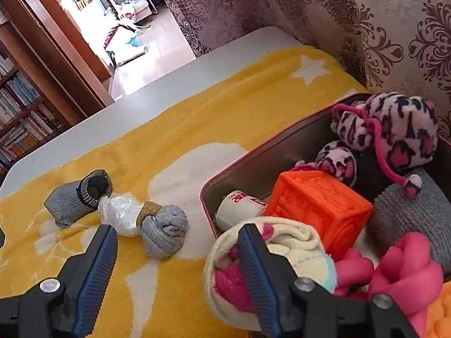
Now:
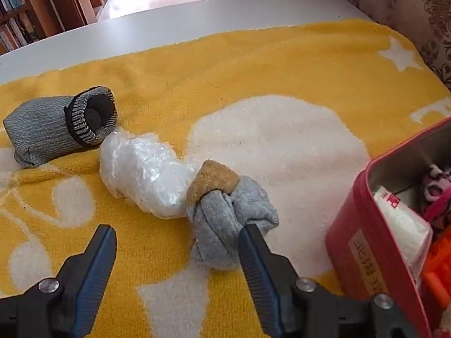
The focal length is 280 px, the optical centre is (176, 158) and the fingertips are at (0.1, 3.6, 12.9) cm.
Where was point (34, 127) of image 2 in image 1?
[62, 203]
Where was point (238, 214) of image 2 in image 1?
[157, 225]
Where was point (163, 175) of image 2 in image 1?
[127, 213]
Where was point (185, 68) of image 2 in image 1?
[150, 140]
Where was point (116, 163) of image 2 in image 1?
[105, 213]
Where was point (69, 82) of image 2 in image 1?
[82, 168]
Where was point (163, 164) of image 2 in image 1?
[127, 208]
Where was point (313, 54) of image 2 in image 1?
[232, 101]
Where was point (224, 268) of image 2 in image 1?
[161, 255]
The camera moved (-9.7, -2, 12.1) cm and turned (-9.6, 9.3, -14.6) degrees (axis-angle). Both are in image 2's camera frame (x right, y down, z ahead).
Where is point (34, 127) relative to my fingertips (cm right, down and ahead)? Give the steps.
Match in image 1: (62, 203)
Lens distortion: large, but it has little effect on this depth
Corrected for the turn = (62, 203) rotated by (9.6, -9.3, 14.6) degrees = (3, 119)
Disparity in x = 3 - 34 = -31 px
Pixels from centre = 3 - 176 = -173 px
Depth = (focal length * move right - pixels from centre * move ahead) / disparity = (280 * (-9.7) - (-173) * 12.1) / (-31) = (-2716 - (-2093.3)) / (-31) = -622.7 / (-31) = 20.1 cm
Right of the camera ~ -11.3 cm
Down from the camera ~ -2.6 cm
Offset = (right, down, depth) - fingertips = (-11.3, -2.6, 20.1) - (0.1, 3.6, 12.9) = (-11.4, -6.2, 7.2) cm
Between the fingers? no
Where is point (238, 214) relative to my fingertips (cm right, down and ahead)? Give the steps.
Match in image 1: (157, 225)
Lens distortion: small
Corrected for the turn = (157, 225) rotated by (9.6, -9.3, 14.6) degrees = (101, 166)
Disparity in x = 101 - 238 = -137 px
Pixels from centre = 101 - 176 = -75 px
Depth = (focal length * move right - pixels from centre * move ahead) / disparity = (280 * (-9.7) - (-75) * 12.1) / (-137) = (-2716 - (-907.5)) / (-137) = -1808.5 / (-137) = 13.2 cm
Right of the camera = (x - centre x) * depth / focal length = (238 - 176) * 13.2 / 280 = 2.9 cm
Down from the camera = (y - centre y) * depth / focal length = (214 - 158) * 13.2 / 280 = 2.6 cm
Offset = (right, down, depth) - fingertips = (2.9, 2.6, 13.2) - (0.1, 3.6, 12.9) = (2.8, -1.0, 0.3) cm
Between the fingers? maybe
